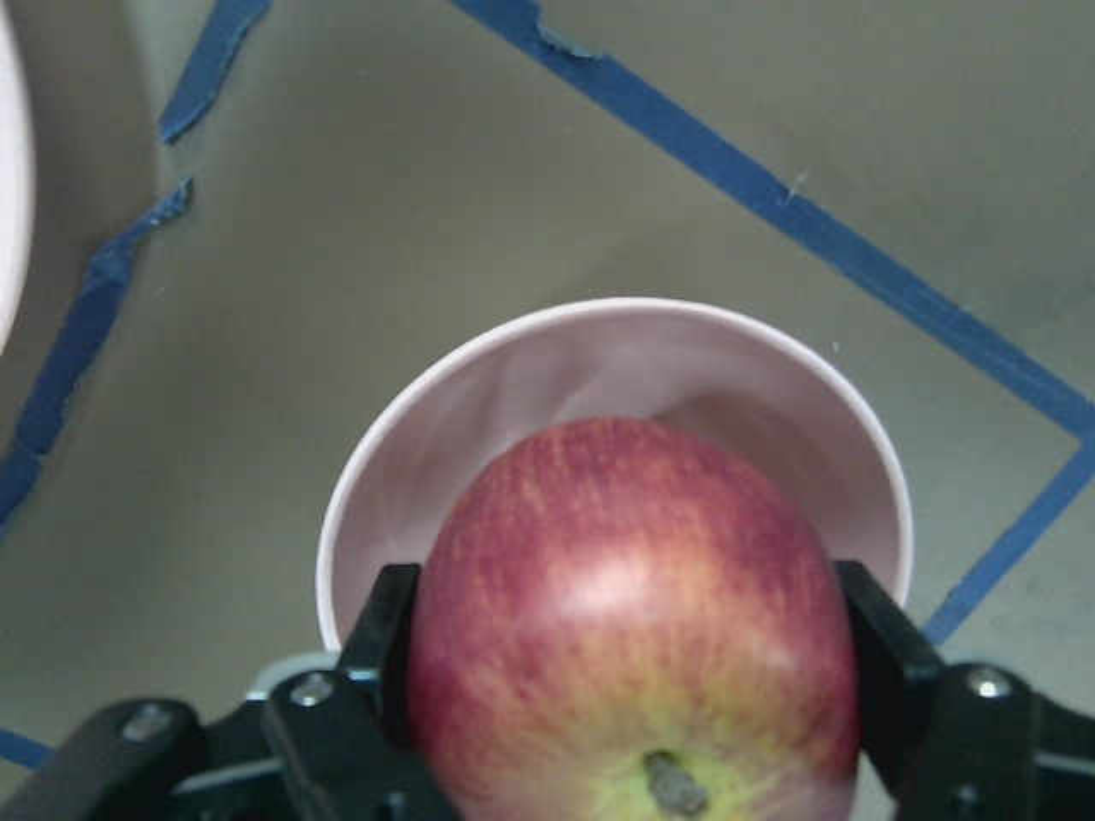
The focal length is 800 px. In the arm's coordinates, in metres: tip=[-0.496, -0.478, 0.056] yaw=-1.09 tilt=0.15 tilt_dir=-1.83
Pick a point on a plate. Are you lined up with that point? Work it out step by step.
Plate: at (17, 141)
Where the gripper would land: (619, 602)
Gap right in the image ≈ -0.109 m
Gap up in the image ≈ 0.090 m
Image right, in the arm's axes = (cos(yaw), sin(yaw)) = (cos(-1.09), sin(-1.09)) = (0.462, -0.887)
Image up, in the arm's axes = (-sin(yaw), cos(yaw)) = (0.887, 0.462)
Move = gap right * image right + gap up * image up = -0.109 * (0.462, -0.887) + 0.090 * (0.887, 0.462) = (0.029, 0.138) m
Target = tip + move = (-0.496, -0.478) + (0.029, 0.138) = (-0.467, -0.340) m
Distance to move = sqrt(0.029^2 + 0.138^2) = 0.141 m
Lined up (within 0.02 m)? 0.141 >= 0.02, so no
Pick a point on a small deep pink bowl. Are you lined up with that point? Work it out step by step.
Small deep pink bowl: at (702, 368)
Where the gripper would land: (619, 602)
Gap right in the image ≈ 0.028 m
Gap up in the image ≈ 0.034 m
Image right, in the arm's axes = (cos(yaw), sin(yaw)) = (cos(-1.09), sin(-1.09)) = (0.462, -0.887)
Image up, in the arm's axes = (-sin(yaw), cos(yaw)) = (0.887, 0.462)
Move = gap right * image right + gap up * image up = 0.028 * (0.462, -0.887) + 0.034 * (0.887, 0.462) = (0.043, -0.009) m
Target = tip + move = (-0.496, -0.478) + (0.043, -0.009) = (-0.453, -0.487) m
Distance to move = sqrt(0.043^2 + (-0.009)^2) = 0.044 m
Lined up (within 0.02 m)? 0.044 >= 0.02, so no
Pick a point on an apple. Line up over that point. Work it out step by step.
Apple: at (633, 654)
Where the gripper would land: (619, 602)
Gap right in the image ≈ -0.006 m
Gap up in the image ≈ 0.021 m, ignoring height (the point only appears below the landing spot because of the viewpoint)
Image right, in the arm's axes = (cos(yaw), sin(yaw)) = (cos(-1.09), sin(-1.09)) = (0.462, -0.887)
Image up, in the arm's axes = (-sin(yaw), cos(yaw)) = (0.887, 0.462)
Move = gap right * image right + gap up * image up = -0.006 * (0.462, -0.887) + 0.021 * (0.887, 0.462) = (0.016, 0.015) m
Target = tip + move = (-0.496, -0.478) + (0.016, 0.015) = (-0.480, -0.463) m
Distance to move = sqrt(0.016^2 + 0.015^2) = 0.022 m
Lined up before the move (within 0.02 m)? 0.022 >= 0.02, so no
